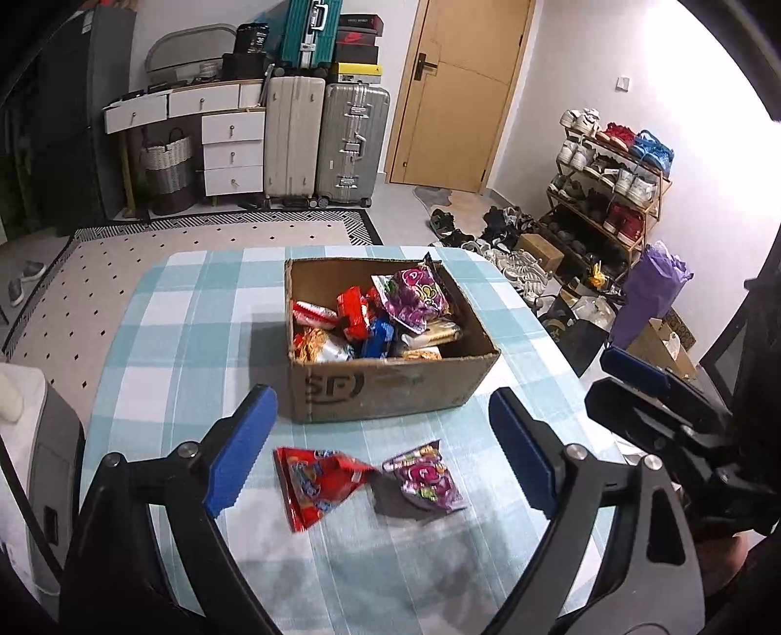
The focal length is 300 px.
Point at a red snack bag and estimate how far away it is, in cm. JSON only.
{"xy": [354, 307], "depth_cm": 32.4}
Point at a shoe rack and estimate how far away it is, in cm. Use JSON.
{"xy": [573, 133], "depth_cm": 132.5}
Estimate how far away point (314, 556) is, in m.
0.202
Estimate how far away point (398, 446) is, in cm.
30.8
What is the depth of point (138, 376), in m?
0.291
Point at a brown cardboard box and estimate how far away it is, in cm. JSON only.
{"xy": [532, 243], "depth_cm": 151.4}
